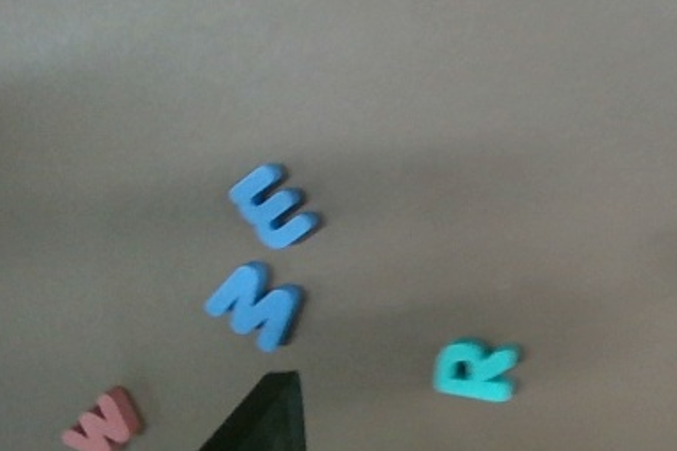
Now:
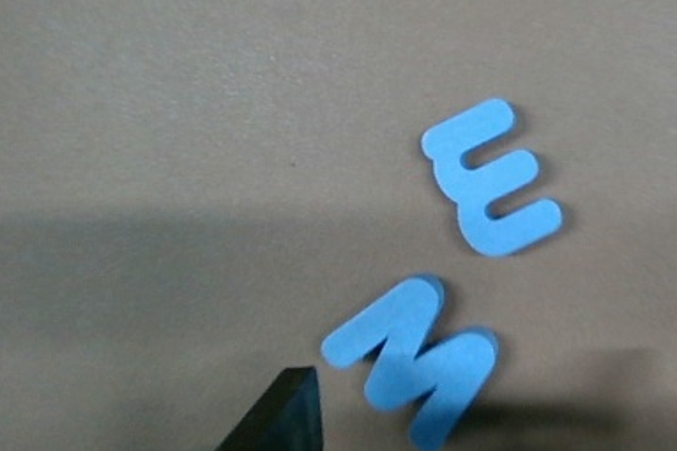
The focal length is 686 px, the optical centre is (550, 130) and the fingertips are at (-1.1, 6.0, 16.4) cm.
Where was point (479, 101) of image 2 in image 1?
[253, 169]
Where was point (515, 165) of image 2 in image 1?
[282, 198]
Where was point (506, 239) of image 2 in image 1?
[285, 238]
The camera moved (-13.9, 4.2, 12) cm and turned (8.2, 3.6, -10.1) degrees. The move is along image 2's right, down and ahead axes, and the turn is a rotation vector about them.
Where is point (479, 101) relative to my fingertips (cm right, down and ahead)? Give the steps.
Match in image 1: (253, 169)
Lens distortion: small
With the camera's turn undone = (253, 169) rotated by (-8.2, -3.6, 10.1) degrees = (185, 212)
Shift in x = 185 − 479 = -294 px
Pixels from centre = 185 − 550 = -365 px
Depth = (focal length × move right − pixels from centre × move ahead) ÷ shift = (686 × (-13.9) − (-365) × 12) ÷ (-294) = (-9535.4 − (-4380)) ÷ (-294) = -5155.4 ÷ (-294) = 17.5 cm
Right of the camera = (x − centre x) × depth ÷ focal length = (479 − 550) × 17.5 ÷ 686 = -1.8 cm
Down from the camera = (y − centre y) × depth ÷ focal length = (101 − 130) × 17.5 ÷ 686 = -0.7 cm
From the fingertips = (right, down, depth) − fingertips = (-1.8, -0.7, 17.5) − (-1.1, 6.0, 16.4) = (-0.7, -6.7, 1.1) cm
Between the fingers? no
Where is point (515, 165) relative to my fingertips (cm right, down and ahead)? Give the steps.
Match in image 1: (282, 198)
Lens distortion: small
With the camera's turn undone = (282, 198) rotated by (-8.2, -3.6, 10.1) degrees = (208, 247)
Shift in x = 208 − 515 = -307 px
Pixels from centre = 208 − 550 = -342 px
Depth = (focal length × move right − pixels from centre × move ahead) ÷ shift = (686 × (-13.9) − (-342) × 12) ÷ (-307) = (-9535.4 − (-4104)) ÷ (-307) = -5431.4 ÷ (-307) = 17.7 cm
Right of the camera = (x − centre x) × depth ÷ focal length = (515 − 550) × 17.7 ÷ 686 = -0.9 cm
Down from the camera = (y − centre y) × depth ÷ focal length = (165 − 130) × 17.7 ÷ 686 = 0.9 cm
From the fingertips = (right, down, depth) − fingertips = (-0.9, 0.9, 17.7) − (-1.1, 6.0, 16.4) = (0.2, -5.1, 1.3) cm
Between the fingers? no
